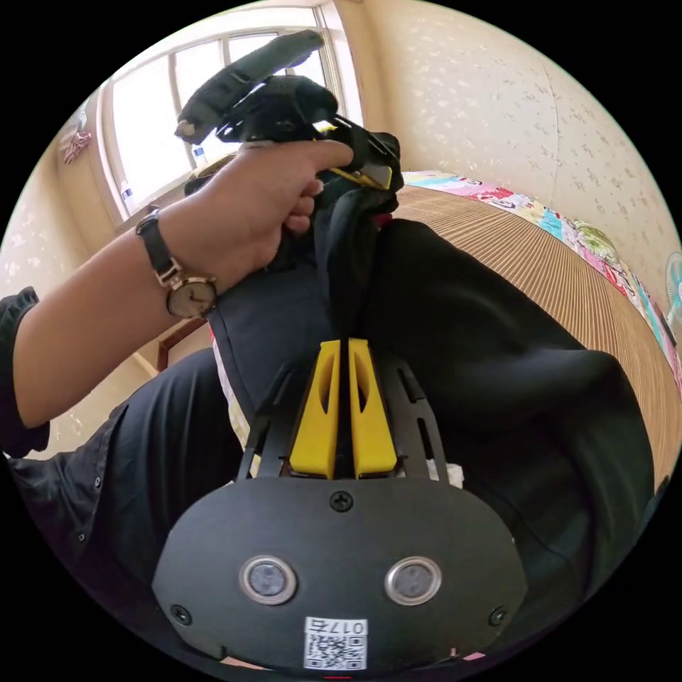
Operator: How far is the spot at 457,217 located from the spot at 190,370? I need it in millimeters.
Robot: 764 millimetres
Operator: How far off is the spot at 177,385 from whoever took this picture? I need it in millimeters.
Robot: 269 millimetres
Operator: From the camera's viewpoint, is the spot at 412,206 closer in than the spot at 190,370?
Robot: No
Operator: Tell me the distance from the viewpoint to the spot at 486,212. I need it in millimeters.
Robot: 498 millimetres
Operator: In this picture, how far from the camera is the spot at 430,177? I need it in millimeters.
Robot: 973 millimetres
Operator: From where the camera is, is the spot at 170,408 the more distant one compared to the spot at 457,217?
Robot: No
